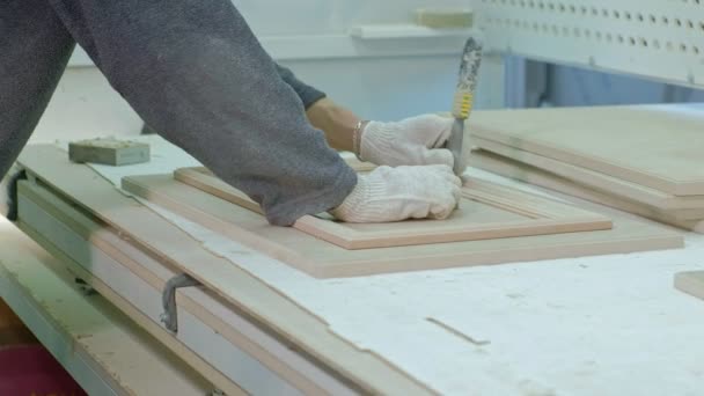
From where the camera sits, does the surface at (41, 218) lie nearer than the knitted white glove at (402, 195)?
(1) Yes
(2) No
(2)
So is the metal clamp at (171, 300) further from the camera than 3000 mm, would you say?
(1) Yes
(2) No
(2)
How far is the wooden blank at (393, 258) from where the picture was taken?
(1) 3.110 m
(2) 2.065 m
(2)
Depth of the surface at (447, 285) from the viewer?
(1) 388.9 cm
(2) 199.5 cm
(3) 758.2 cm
(2)
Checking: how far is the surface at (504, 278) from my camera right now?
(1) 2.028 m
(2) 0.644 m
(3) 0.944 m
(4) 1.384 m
(1)
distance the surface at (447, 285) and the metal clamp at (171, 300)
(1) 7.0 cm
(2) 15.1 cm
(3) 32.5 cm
(3)
